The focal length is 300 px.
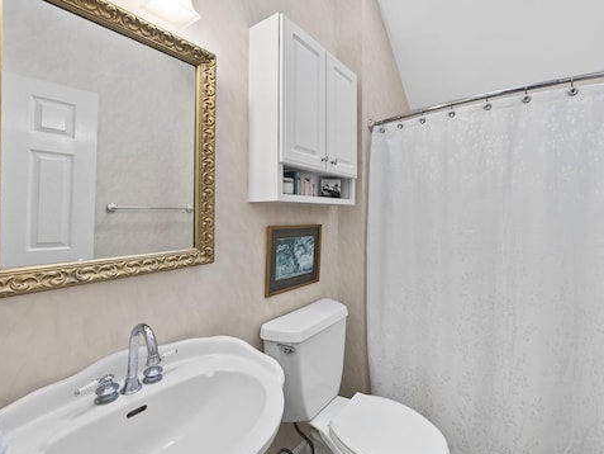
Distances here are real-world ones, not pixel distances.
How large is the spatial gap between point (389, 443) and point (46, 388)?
3.40ft

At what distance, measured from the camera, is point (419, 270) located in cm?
146

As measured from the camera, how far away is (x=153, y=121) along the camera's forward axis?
994 millimetres

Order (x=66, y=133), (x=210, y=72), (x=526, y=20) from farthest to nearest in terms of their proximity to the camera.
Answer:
1. (x=526, y=20)
2. (x=210, y=72)
3. (x=66, y=133)

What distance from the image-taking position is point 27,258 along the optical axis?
79 cm

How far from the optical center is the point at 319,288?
1609 millimetres

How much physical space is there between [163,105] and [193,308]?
68 centimetres

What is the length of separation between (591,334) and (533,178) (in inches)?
25.1

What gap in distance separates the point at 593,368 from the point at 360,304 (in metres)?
1.01

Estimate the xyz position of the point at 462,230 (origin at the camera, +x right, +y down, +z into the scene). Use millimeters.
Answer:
(762, 13, 1308)

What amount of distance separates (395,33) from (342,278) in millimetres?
1540

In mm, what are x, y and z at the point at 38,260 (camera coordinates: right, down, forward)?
(-608, 74, 805)

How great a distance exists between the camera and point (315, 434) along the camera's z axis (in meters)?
1.33

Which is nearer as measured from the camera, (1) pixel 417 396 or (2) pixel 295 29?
(2) pixel 295 29

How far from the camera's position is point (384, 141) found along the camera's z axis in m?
1.56

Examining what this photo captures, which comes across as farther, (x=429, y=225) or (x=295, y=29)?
(x=429, y=225)

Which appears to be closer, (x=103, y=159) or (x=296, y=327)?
(x=103, y=159)

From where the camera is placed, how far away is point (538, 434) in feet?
3.80

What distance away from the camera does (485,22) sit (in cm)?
147

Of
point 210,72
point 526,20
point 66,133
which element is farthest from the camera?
point 526,20

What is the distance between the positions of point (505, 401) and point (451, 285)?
1.69 feet

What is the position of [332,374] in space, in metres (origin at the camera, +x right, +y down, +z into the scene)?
(0.16, 0.66, 1.39)

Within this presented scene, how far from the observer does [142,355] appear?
95 cm
